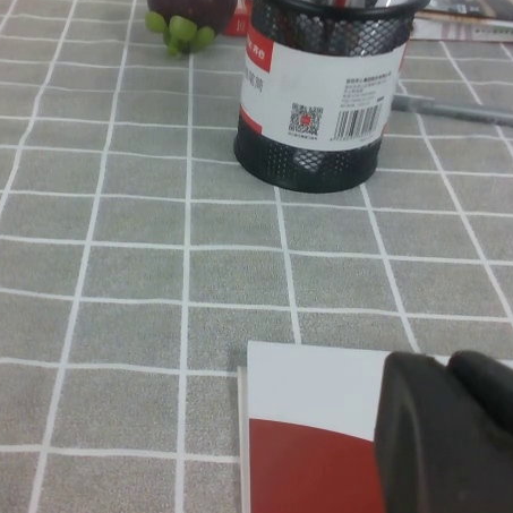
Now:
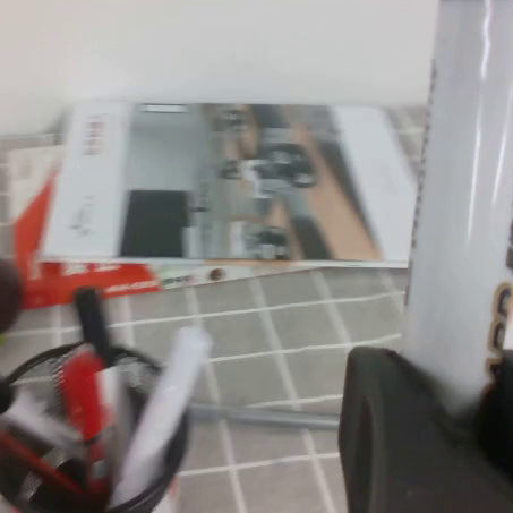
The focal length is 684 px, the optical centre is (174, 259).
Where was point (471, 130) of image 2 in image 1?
out of view
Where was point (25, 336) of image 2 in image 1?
[224, 49]
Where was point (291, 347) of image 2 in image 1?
[479, 80]
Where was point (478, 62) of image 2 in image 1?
out of view
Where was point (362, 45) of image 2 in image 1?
out of view
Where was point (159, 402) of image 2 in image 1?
out of view
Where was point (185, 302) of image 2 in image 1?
hidden
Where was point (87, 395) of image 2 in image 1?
out of view
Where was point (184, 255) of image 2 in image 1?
hidden
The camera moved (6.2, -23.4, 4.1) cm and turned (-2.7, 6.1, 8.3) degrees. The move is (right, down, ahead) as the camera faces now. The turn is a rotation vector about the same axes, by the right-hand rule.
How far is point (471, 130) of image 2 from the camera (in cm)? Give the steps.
In image 1: out of view, so can't triangulate
Depth ≈ 10.0 cm
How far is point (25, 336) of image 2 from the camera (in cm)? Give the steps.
In image 1: (224, 49)
Lens distortion: small
With the camera's turn undone = (224, 49) rotated by (2.7, -6.1, -8.3) degrees = (118, 13)
Parallax in y = 13 − 336 = -323 px
Pixels from centre = 13 − 259 = -246 px
Depth = (focal length × move down − pixels from centre × move ahead) / parallax = (684 × (-23.4) − (-246) × 4.1) / (-323) = (-16005.6 − (-1008.6)) / (-323) = -14997 / (-323) = 46.4 cm
